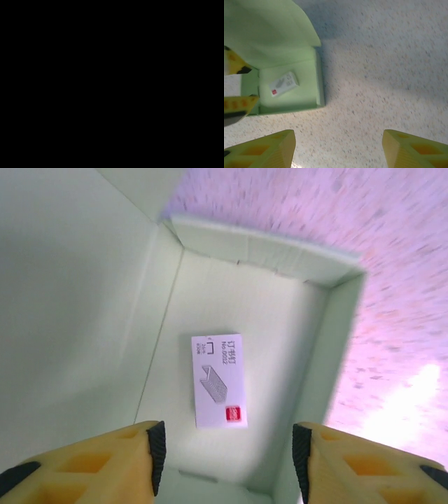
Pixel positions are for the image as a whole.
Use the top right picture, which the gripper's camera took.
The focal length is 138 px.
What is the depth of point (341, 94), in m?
0.255
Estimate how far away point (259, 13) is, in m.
0.173
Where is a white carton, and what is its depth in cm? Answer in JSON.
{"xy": [283, 84], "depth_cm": 26.5}
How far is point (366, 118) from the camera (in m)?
0.237
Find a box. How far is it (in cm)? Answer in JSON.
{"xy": [289, 100], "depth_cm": 27.5}
